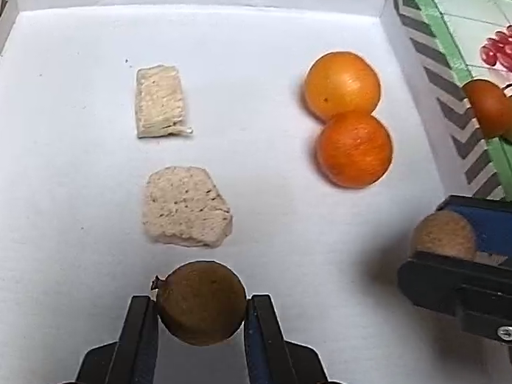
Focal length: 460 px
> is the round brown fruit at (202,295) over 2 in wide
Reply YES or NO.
NO
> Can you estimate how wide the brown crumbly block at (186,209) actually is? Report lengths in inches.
about 1.2 in
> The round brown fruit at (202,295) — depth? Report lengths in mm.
about 113 mm
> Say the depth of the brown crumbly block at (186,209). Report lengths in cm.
about 16.0 cm
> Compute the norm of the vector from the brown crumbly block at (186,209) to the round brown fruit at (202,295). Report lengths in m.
about 0.052 m
